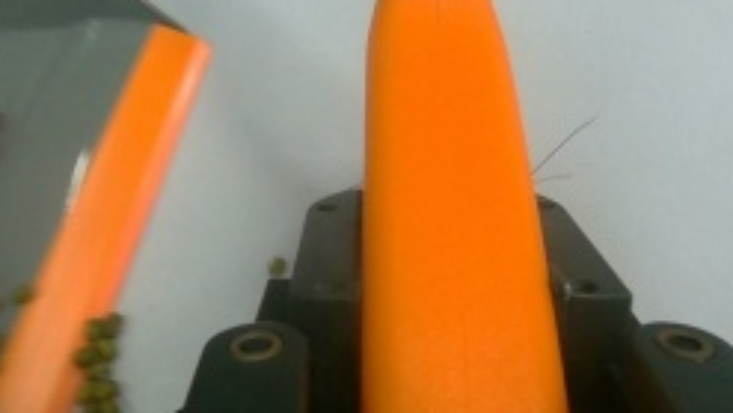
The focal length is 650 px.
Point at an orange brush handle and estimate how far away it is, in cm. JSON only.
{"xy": [31, 393], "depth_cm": 13.8}
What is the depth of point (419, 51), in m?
0.10
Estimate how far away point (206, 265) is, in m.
0.16
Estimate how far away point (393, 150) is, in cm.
8.8
